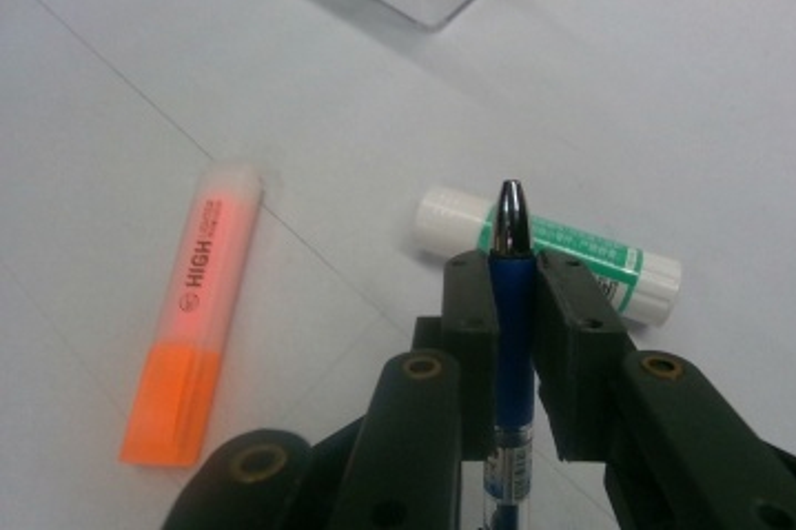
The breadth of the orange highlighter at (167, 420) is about 0.9 in.
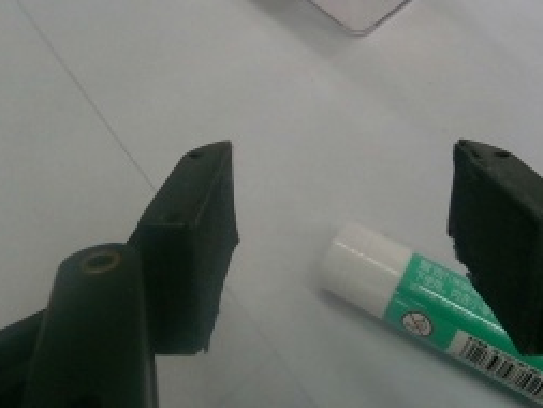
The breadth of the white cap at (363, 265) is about 1.0 in.
